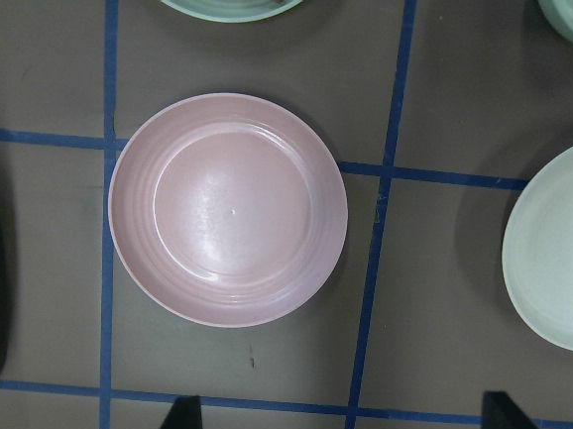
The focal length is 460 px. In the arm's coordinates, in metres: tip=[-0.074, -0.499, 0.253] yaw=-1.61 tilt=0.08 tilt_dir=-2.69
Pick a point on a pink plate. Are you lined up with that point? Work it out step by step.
Pink plate: at (228, 198)
Going straight down, the gripper lands at: (307, 247)
Error right in the image ≈ -0.070 m
Error up in the image ≈ 0.047 m
Image right, in the arm's axes = (cos(yaw), sin(yaw)) = (cos(-1.61), sin(-1.61)) = (-0.039, -0.999)
Image up, in the arm's axes = (-sin(yaw), cos(yaw)) = (0.999, -0.039)
Move = error right × image right + error up × image up = -0.070 × (-0.039, -0.999) + 0.047 × (0.999, -0.039) = (0.050, 0.068) m
New position = tip + move = (-0.074, -0.499) + (0.050, 0.068) = (-0.024, -0.431) m
Distance to move = √(0.050² + 0.068²) = 0.084 m
Lined up (within 0.02 m)? 0.084 ≥ 0.02, so no
